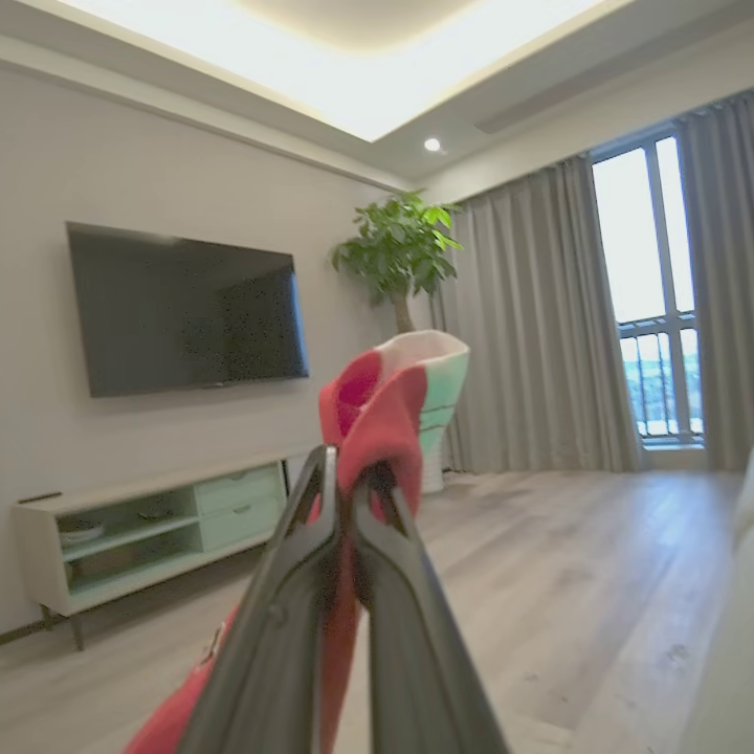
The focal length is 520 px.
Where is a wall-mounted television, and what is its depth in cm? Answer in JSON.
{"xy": [182, 308], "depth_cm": 240.8}
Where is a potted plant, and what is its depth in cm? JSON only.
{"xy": [398, 245], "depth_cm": 315.4}
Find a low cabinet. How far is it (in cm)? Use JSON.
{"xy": [141, 524], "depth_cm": 206.6}
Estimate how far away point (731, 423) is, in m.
2.829
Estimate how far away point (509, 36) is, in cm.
264.8
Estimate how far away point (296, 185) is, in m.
3.129
